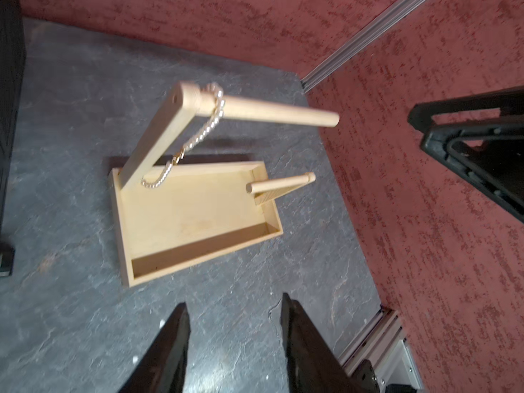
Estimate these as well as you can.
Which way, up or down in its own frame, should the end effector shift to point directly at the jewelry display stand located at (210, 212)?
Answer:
down
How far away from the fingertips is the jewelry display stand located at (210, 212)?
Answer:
~360 millimetres
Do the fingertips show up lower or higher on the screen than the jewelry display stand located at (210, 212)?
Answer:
lower
